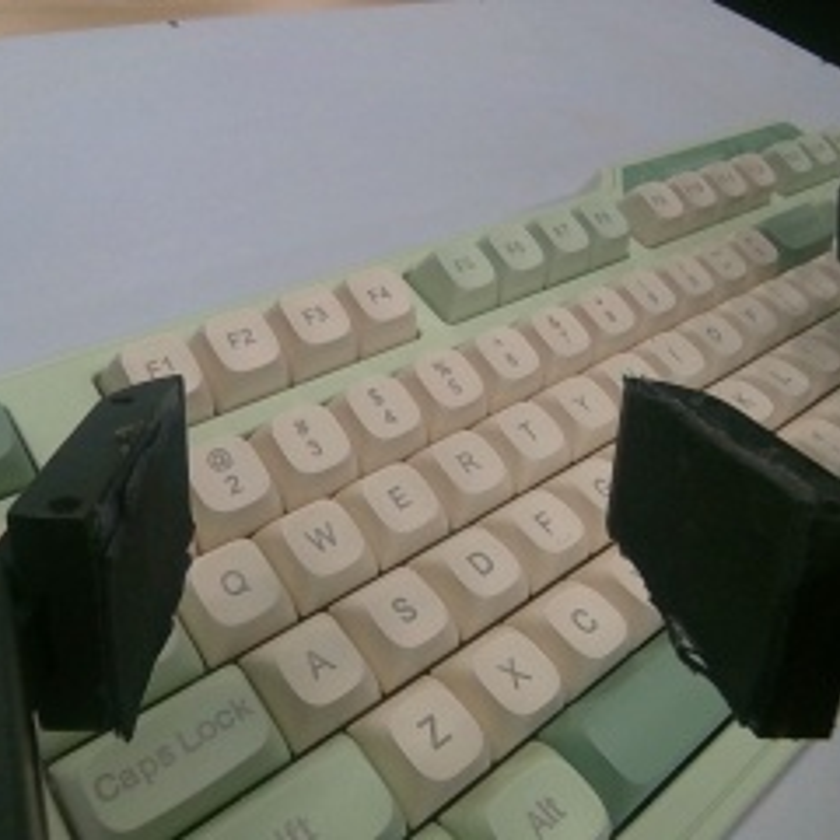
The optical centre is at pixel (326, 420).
In the camera's frame, with x forward, y right, z down, what is the (x, y, z) position of the key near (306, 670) in centimeters?
Answer:
(12.3, -0.3, 4.0)
